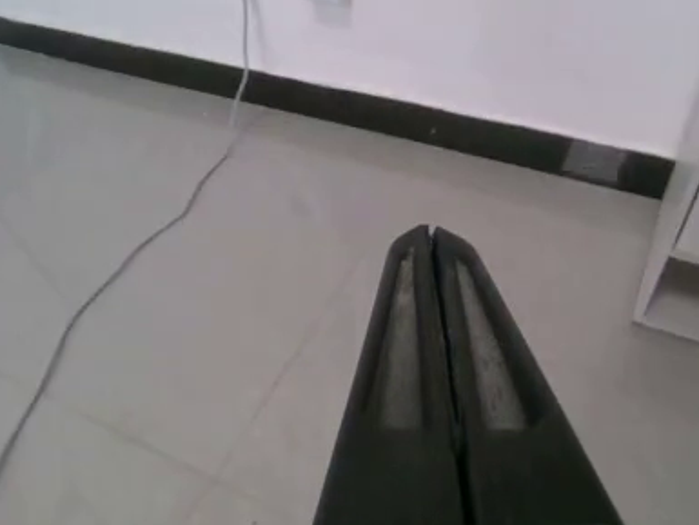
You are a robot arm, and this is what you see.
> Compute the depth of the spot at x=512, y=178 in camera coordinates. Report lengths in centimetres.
87.8 cm
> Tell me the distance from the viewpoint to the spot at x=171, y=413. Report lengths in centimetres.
70.4 cm
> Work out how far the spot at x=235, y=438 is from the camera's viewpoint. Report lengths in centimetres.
67.0 cm
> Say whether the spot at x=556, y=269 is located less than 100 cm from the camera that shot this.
Yes
